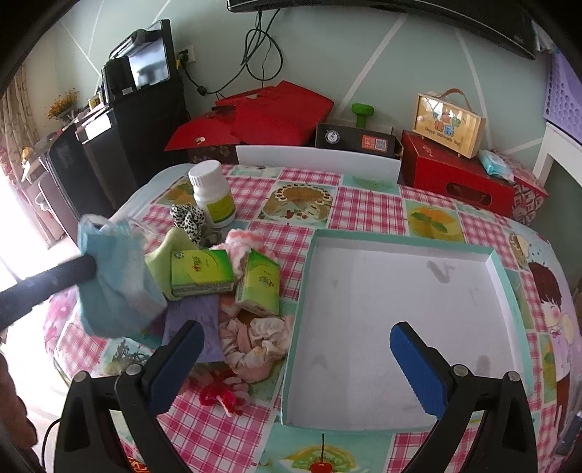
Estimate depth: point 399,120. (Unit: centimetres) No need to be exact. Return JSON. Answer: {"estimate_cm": 57}
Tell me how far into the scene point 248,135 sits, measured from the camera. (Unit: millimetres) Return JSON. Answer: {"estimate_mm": 492}
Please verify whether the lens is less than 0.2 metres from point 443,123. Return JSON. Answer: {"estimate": false}
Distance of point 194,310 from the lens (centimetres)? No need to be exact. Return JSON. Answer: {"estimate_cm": 20}
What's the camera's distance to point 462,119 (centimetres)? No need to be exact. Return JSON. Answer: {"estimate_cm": 37}
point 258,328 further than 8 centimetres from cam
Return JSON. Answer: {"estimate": true}
